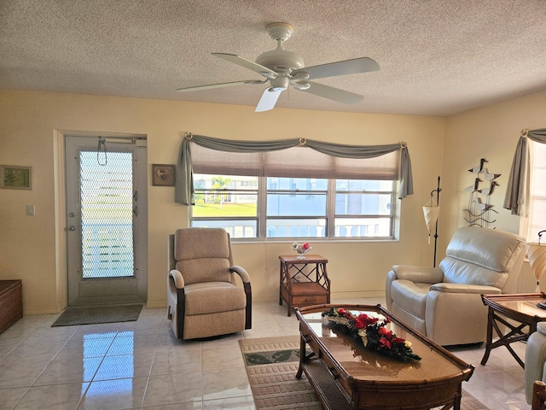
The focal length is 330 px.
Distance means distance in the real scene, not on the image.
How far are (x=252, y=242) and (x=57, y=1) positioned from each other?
303 centimetres

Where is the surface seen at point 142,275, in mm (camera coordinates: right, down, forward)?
(-1621, 877, 4098)

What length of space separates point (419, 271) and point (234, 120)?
9.10 ft

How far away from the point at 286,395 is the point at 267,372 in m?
0.32

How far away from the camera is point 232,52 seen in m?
2.46

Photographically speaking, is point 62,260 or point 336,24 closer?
point 336,24

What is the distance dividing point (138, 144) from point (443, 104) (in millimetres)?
3667

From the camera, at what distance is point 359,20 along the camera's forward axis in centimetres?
196

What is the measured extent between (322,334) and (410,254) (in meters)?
2.87

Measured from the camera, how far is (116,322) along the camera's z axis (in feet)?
11.4

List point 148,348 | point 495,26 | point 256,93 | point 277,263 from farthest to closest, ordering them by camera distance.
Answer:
point 277,263 > point 256,93 > point 148,348 > point 495,26

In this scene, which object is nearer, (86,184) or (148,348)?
(148,348)

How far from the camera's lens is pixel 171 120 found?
391 centimetres

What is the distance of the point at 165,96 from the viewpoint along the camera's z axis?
373cm

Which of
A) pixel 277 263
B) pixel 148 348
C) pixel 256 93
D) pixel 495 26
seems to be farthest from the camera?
pixel 277 263

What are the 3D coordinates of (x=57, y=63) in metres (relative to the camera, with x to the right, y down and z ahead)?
(-1.78, -1.16, 2.71)

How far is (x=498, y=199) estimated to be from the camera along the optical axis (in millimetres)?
3695

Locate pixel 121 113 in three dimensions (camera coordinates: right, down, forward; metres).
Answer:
(-1.74, -1.05, 3.77)

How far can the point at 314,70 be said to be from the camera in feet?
6.45

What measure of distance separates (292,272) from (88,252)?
2.49 m

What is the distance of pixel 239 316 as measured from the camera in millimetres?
3141

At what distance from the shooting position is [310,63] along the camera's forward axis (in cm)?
264

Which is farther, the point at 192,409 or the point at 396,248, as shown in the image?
the point at 396,248
